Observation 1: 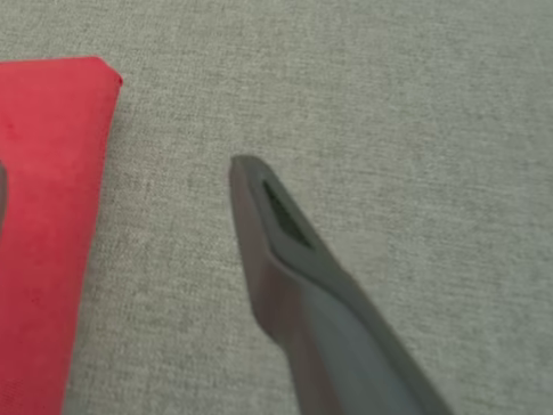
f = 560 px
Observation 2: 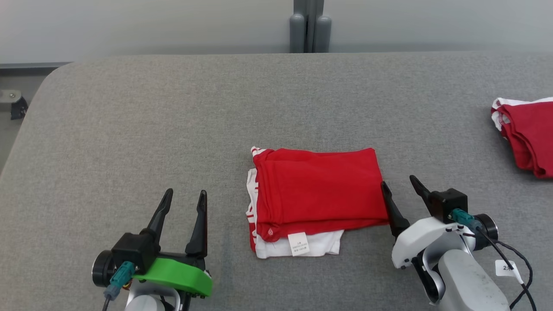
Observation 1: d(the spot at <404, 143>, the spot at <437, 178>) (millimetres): 15
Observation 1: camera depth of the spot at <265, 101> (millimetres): 198
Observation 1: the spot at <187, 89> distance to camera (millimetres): 195
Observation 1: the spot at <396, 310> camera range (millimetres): 160
